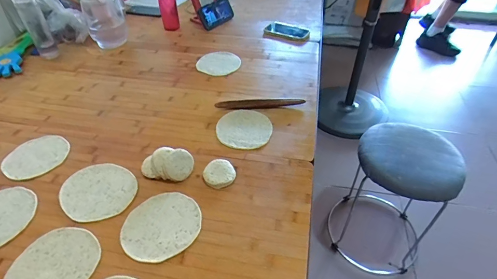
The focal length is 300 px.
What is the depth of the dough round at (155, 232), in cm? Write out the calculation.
Opposite edges: (120, 229), (201, 229)
True span ~ 14.1 cm
Apparent span = 201 - 120 = 81 px
Distance = focal length * true span / apparent span = 300 * 14.1 / 81 = 52.2 cm
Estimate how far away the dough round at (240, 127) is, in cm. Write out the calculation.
Opposite edges: (215, 129), (272, 129)
True span ~ 13.5 cm
Apparent span = 272 - 215 = 57 px
Distance = focal length * true span / apparent span = 300 * 13.5 / 57 = 71.1 cm
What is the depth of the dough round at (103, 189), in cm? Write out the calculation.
Opposite edges: (58, 192), (137, 192)
True span ~ 15.1 cm
Apparent span = 137 - 58 = 79 px
Distance = focal length * true span / apparent span = 300 * 15.1 / 79 = 57.3 cm
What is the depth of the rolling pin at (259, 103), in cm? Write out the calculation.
Opposite edges: (214, 105), (305, 102)
True span ~ 23.0 cm
Apparent span = sqrt((305 - 214)**2 + (105 - 102)**2) = 91 px
Distance = focal length * true span / apparent span = 300 * 23.0 / 91 = 75.8 cm
